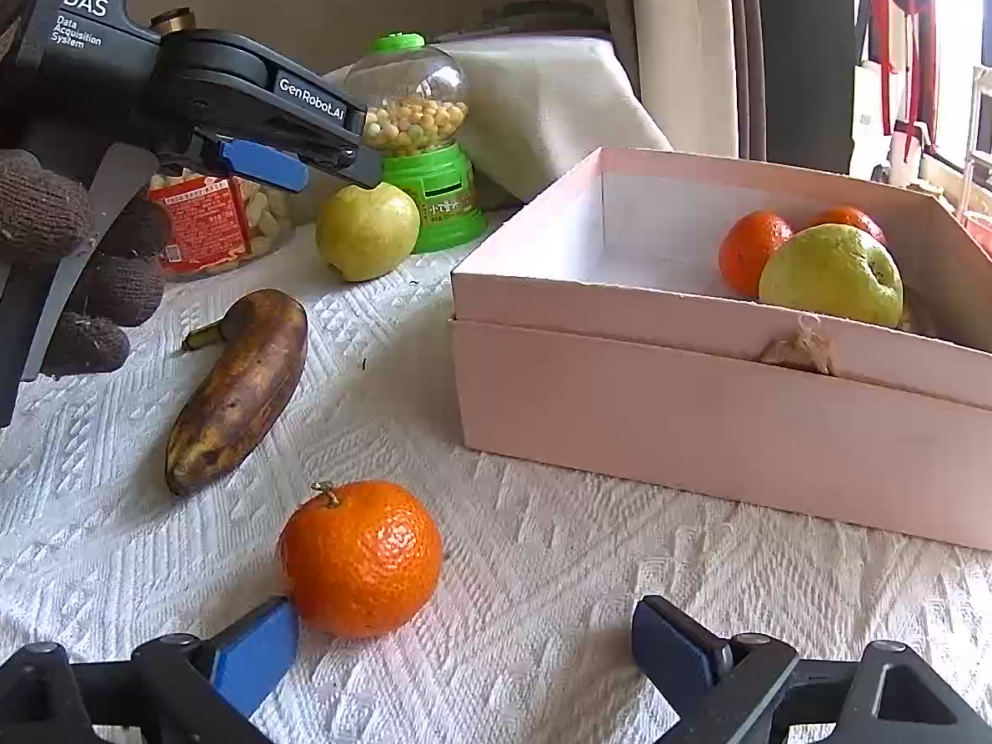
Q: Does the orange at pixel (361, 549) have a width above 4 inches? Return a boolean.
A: false
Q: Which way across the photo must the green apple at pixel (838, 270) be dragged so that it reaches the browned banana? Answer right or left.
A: left
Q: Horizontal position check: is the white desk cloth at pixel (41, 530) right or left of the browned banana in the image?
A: left
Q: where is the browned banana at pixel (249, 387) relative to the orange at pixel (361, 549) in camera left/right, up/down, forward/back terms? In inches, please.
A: left: 2 inches; up: 2 inches; forward: 3 inches
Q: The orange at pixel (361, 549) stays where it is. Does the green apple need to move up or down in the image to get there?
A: down
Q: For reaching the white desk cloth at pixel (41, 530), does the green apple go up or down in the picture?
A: down
